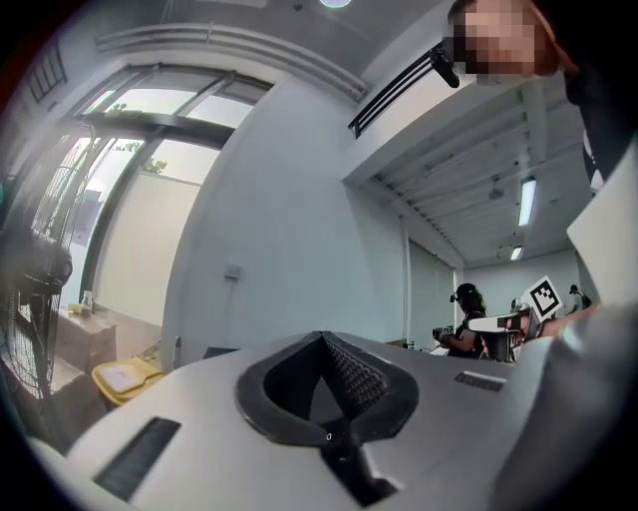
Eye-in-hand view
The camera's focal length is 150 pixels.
### If you measured straight from the spot at [191, 193] to the spot at [402, 201] with a ruler, what would you get?
1. 128.0 cm
2. 553.6 cm
3. 266.2 cm
4. 61.5 cm
3

### So how far away from us is the spot at [191, 193] in this picture?
1. 110.0 cm
2. 22.8 cm
3. 50.1 cm
4. 241.8 cm
1

### Tell me the distance from the viewpoint to the spot at [249, 145].
1. 220.9 cm
2. 109.6 cm
2

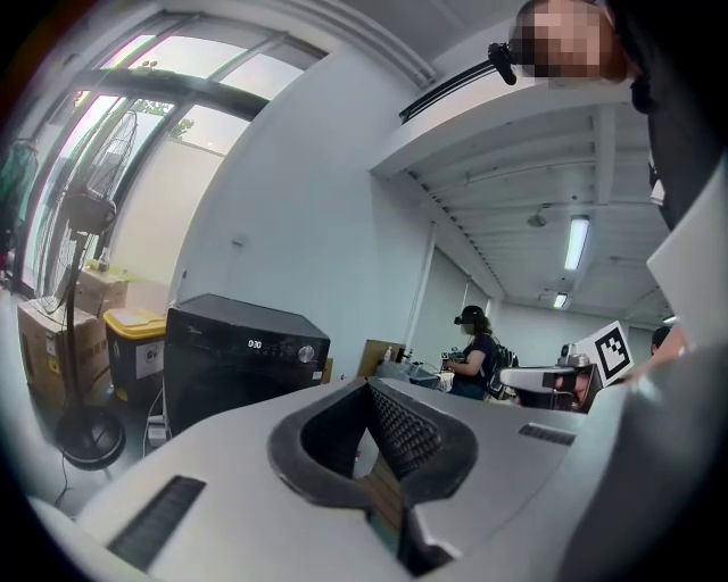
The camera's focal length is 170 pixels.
### If you measured straight from the spot at [276, 147] to the spot at [395, 271] with a ruler, what would you get?
1. 168.0 cm
2. 334.1 cm
3. 664.5 cm
4. 84.5 cm
1

### So how far away from us is the spot at [448, 254] in this picture?
1. 90.0 cm
2. 286.3 cm
3. 160.5 cm
2

### Tell me the distance from the viewpoint to the spot at [395, 271].
1. 193.3 cm
2. 113.9 cm
1

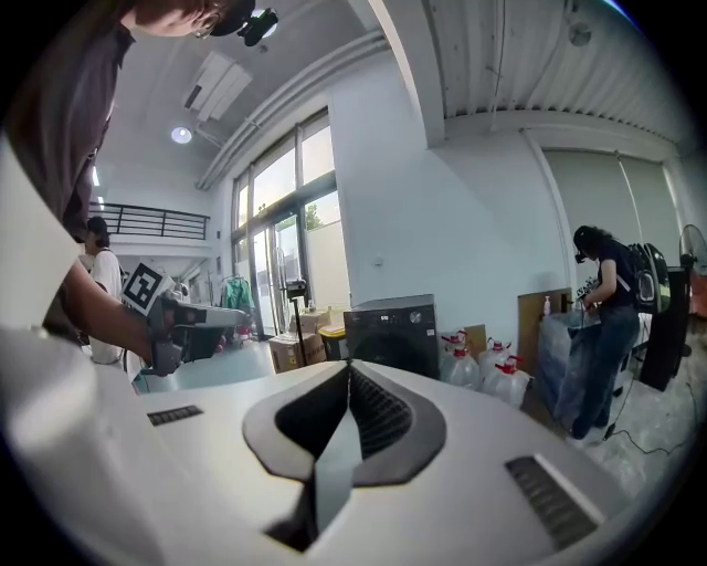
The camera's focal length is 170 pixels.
### If you measured straight from the spot at [242, 292] to the spot at [203, 216] with a ruler, what would you get?
1. 162.1 cm
2. 349.1 cm
2

### So how far away from us is the spot at [203, 216] in this picture?
1. 408.4 cm
2. 286.2 cm
1

### Tell me the distance from the viewpoint to the spot at [420, 209].
1. 240.1 cm
2. 362.2 cm
3. 546.3 cm
4. 159.2 cm
4

